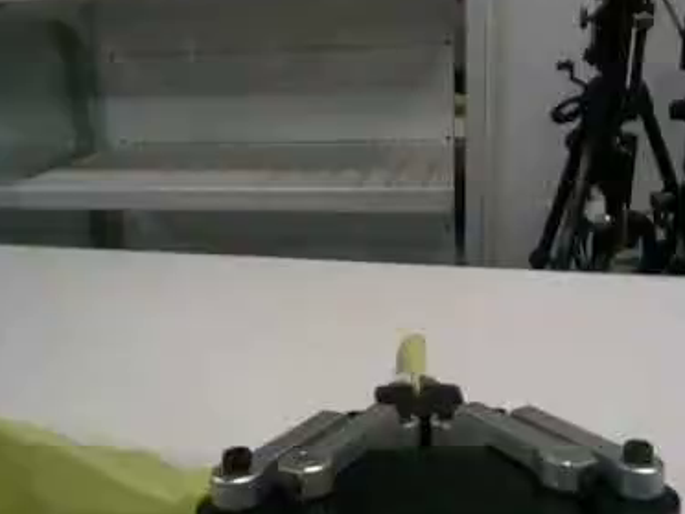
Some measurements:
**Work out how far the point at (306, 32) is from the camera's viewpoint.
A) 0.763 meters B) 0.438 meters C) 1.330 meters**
C

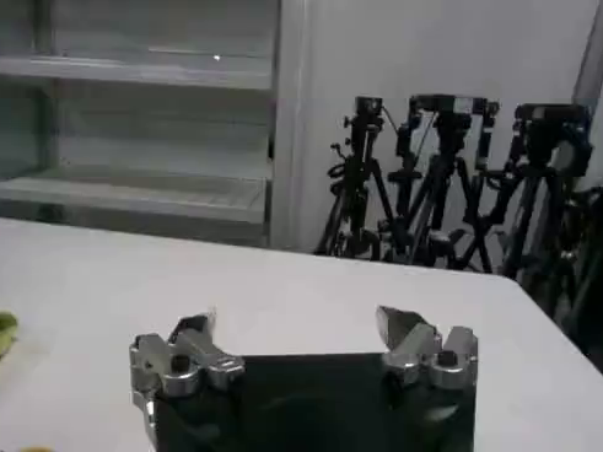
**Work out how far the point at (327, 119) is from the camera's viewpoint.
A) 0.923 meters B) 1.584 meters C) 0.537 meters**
B

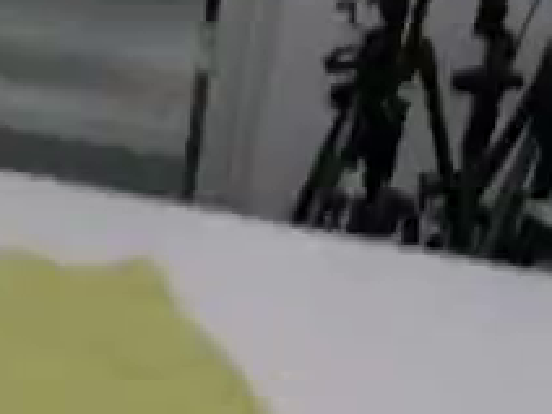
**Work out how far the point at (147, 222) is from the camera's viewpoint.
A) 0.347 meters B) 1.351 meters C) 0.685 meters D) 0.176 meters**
C

